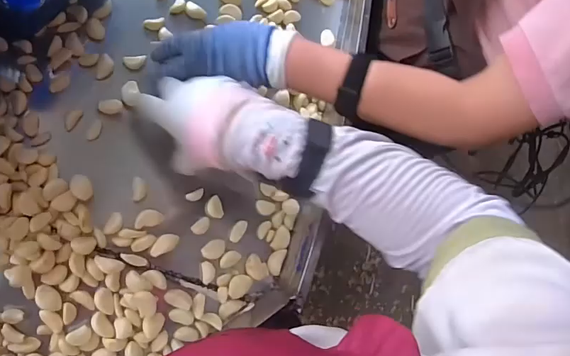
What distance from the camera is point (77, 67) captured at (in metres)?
0.454

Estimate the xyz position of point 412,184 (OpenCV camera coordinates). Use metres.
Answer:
(0.106, 0.005, 0.347)

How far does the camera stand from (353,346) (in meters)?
0.276

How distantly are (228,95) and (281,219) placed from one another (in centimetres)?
20.3

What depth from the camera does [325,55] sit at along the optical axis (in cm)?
43.1

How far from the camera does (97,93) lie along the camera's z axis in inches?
18.24

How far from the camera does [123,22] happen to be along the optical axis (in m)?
0.500

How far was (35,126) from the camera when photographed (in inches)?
16.47

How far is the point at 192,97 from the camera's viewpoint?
39.6 cm

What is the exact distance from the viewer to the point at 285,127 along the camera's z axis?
357mm

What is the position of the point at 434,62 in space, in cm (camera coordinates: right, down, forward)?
(19.7, -14.1, 51.8)

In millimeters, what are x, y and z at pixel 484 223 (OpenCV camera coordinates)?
(165, 35, 327)

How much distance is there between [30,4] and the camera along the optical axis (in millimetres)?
357
